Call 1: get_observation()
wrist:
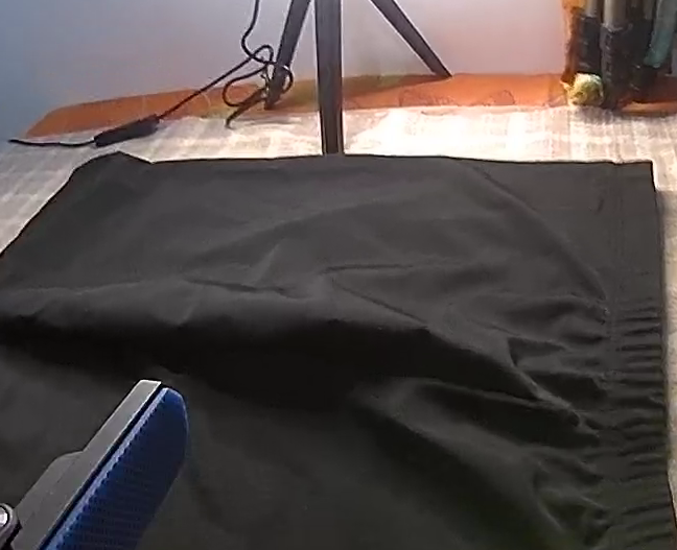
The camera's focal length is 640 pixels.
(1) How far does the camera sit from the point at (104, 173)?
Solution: 51.5 centimeters
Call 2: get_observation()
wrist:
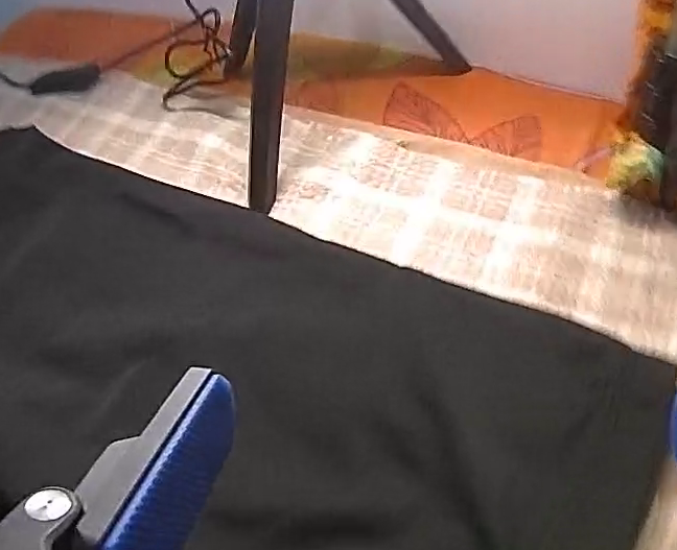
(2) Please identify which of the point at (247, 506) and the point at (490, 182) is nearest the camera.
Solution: the point at (247, 506)
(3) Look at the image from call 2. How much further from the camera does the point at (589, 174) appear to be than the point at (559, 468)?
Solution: 10.4 centimeters
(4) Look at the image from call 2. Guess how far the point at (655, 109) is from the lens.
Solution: 30.1 centimeters
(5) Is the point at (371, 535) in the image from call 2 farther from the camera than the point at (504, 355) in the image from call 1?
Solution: no
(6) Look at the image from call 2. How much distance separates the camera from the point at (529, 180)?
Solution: 33.1 centimeters
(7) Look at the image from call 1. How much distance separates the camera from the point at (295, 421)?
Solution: 29.3 centimeters
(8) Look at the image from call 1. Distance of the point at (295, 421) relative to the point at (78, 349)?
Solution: 14.8 centimeters
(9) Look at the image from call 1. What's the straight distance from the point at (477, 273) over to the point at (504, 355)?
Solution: 7.7 centimeters
